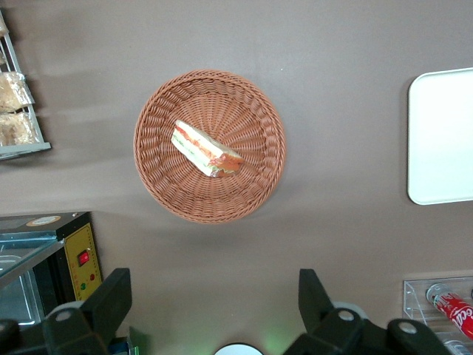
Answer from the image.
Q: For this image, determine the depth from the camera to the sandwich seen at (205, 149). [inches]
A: 19.4 inches
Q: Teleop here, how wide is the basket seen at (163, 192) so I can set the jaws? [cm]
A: 29.2 centimetres
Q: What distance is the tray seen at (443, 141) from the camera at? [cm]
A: 57.9 centimetres
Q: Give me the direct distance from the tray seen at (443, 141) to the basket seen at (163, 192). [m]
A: 0.579 metres
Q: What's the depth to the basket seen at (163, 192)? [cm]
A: 58.3 centimetres
